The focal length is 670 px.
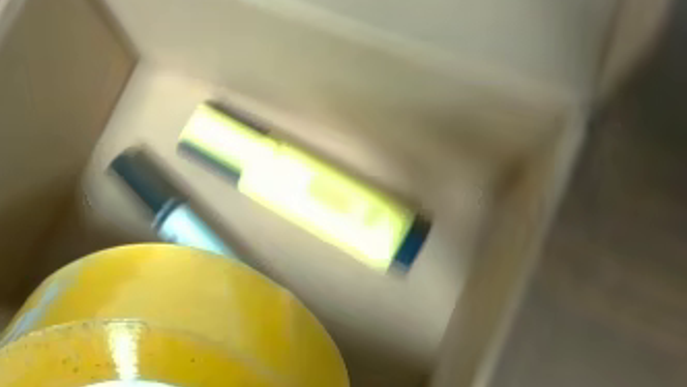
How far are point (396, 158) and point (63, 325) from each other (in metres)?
0.239

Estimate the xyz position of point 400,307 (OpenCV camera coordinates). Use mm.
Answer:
(24, 49, 290)

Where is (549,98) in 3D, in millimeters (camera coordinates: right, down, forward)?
(61, -28, 208)

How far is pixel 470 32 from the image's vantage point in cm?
21.8

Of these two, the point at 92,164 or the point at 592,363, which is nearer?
the point at 592,363

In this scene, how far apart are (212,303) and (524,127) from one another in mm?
172

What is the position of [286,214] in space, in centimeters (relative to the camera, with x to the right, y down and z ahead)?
(-2.6, 0.9, 29.9)

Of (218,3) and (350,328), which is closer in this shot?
(218,3)

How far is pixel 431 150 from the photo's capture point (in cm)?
28.6

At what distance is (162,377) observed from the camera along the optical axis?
76 millimetres

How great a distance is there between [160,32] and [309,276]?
121mm

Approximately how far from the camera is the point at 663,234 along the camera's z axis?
0.297 m

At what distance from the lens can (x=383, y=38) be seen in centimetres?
21.5

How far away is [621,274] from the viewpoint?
293mm

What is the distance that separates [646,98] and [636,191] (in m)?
0.044

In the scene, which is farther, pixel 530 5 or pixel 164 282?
pixel 530 5

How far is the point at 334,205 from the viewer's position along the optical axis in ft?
0.943

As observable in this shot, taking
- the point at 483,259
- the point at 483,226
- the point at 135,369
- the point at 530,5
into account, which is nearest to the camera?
the point at 135,369

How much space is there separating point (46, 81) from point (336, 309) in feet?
0.493

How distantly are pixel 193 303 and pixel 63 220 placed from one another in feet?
0.814

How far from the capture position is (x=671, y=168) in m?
0.304

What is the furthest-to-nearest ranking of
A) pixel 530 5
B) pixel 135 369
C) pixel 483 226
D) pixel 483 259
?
pixel 483 226
pixel 483 259
pixel 530 5
pixel 135 369

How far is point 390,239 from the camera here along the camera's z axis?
281 mm
